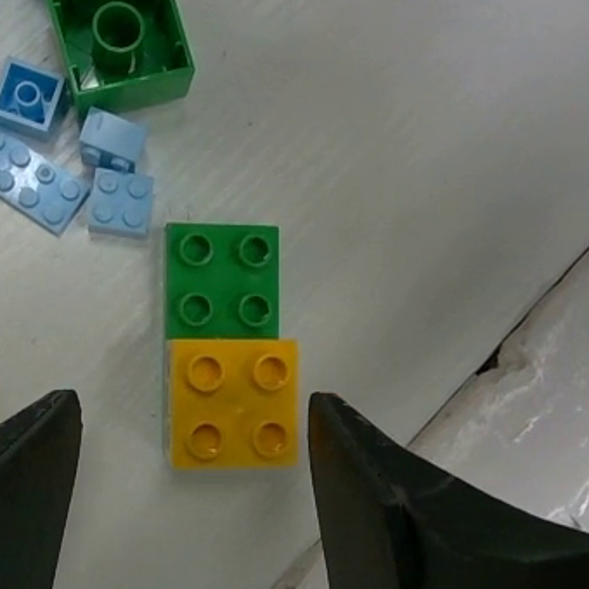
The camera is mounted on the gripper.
If you extend the line from the green lego at (115, 12) through the yellow brick at (231, 385) beyond the yellow brick at (231, 385), does it keep heading right or left horizontally?
Answer:
right
With y pointing up, when moving the mouse from the green lego at (115, 12) to the green brick at (222, 267), is the vertical offset positive or negative?
Answer:
negative
If an outpainting tool extended the scene outward past the green lego at (115, 12), away from the green brick at (222, 267), which border would grow, left or right?
Answer:
left
If a gradient fades the image to black at its bottom edge, which of the green lego at (115, 12) or the yellow brick at (231, 385) would be dimmed more?
Answer:
the yellow brick
